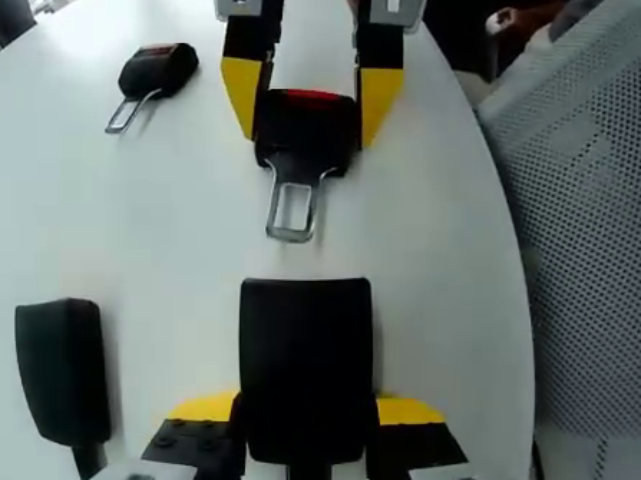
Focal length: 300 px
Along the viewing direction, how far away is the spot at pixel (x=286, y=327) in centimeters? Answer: 11.0 centimeters
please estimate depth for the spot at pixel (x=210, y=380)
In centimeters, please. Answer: 11.6 centimeters
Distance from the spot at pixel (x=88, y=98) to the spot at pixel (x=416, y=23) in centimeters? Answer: 23.8 centimeters
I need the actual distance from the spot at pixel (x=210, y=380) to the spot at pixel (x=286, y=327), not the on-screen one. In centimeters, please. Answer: 4.6 centimeters
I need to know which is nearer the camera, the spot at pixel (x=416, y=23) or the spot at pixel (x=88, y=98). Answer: the spot at pixel (x=416, y=23)
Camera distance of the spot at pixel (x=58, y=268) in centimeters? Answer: 12.6 centimeters
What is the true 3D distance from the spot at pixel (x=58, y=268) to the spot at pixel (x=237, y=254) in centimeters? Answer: 11.2 centimeters
